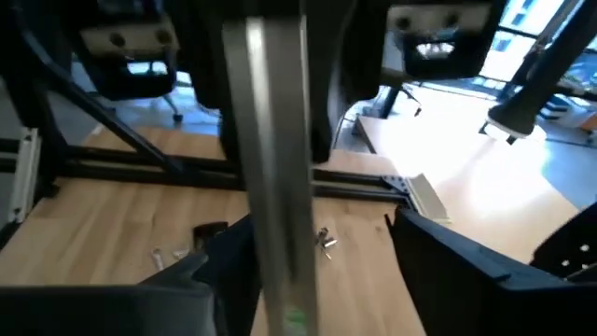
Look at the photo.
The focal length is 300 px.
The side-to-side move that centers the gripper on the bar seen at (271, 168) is 2 cm to the left.
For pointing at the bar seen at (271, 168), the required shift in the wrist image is up.
